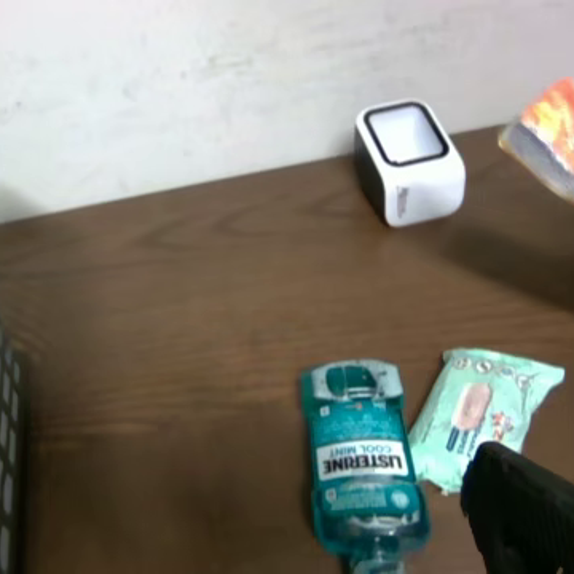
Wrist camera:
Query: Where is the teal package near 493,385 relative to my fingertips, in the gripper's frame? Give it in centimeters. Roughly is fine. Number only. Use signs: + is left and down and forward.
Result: -20, 16, 23
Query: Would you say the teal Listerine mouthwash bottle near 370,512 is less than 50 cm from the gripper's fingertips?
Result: yes
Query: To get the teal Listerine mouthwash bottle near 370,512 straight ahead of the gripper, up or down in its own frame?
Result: down
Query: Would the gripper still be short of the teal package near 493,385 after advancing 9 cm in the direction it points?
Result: yes
